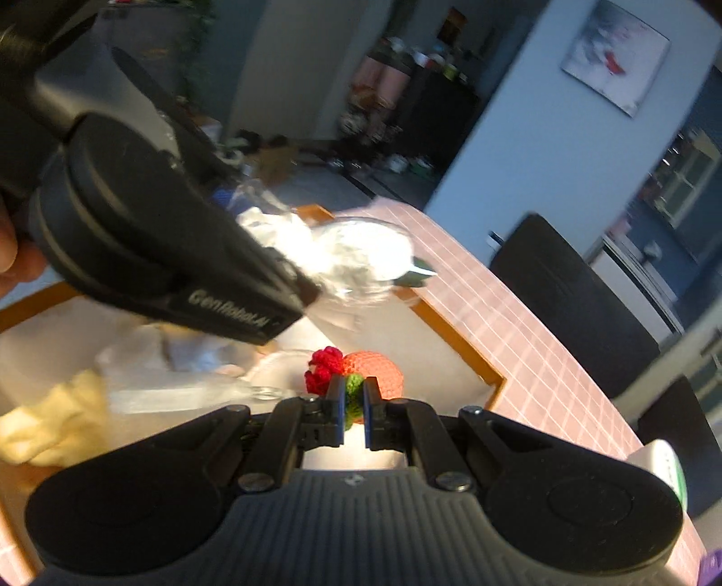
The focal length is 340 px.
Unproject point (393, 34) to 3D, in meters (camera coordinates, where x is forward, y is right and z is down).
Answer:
(2.073, 0.287, -2.161)

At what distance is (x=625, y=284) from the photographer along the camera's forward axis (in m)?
1.437

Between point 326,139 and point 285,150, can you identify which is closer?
point 285,150

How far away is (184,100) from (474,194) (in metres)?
1.646

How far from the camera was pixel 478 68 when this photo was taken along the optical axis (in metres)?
2.976

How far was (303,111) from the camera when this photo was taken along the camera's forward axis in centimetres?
218.6

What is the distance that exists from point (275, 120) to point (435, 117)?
5.183 ft

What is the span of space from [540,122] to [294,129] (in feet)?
5.587

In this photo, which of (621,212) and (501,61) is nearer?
(621,212)

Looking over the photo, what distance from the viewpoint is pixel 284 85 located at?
1.891 m

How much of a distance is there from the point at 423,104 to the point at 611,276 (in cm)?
208.1

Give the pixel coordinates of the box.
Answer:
[456,336]

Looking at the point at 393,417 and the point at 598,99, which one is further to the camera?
the point at 598,99

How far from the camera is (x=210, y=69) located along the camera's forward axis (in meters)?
1.441

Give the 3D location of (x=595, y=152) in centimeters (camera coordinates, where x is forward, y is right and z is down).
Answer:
(126.5, 119.9, -76.4)

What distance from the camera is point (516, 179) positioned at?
1.610m

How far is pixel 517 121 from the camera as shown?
1474mm

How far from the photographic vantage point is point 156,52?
0.936 metres
